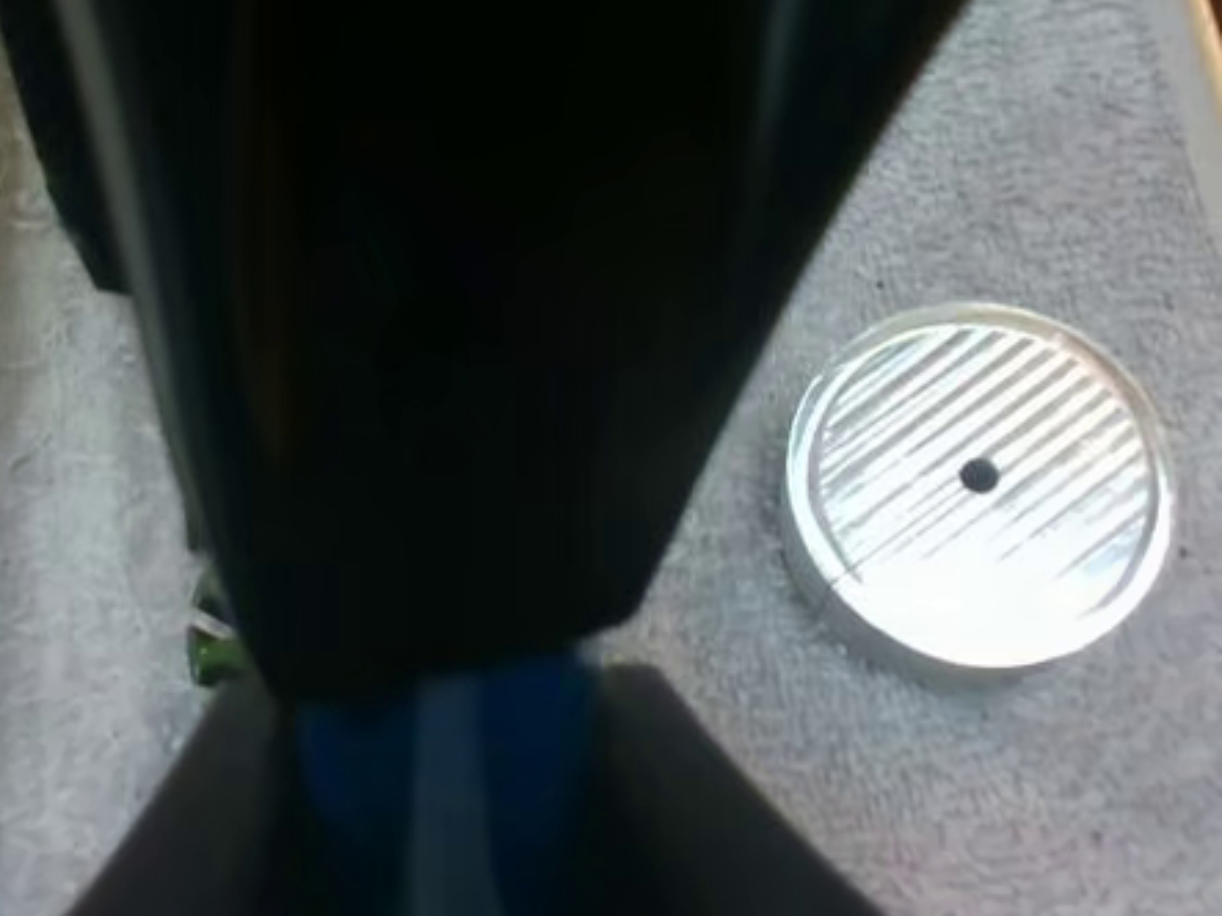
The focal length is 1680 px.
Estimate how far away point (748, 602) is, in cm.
24.7
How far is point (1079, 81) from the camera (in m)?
0.266
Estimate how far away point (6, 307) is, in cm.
28.2
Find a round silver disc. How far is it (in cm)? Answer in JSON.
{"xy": [980, 486], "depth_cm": 22.0}
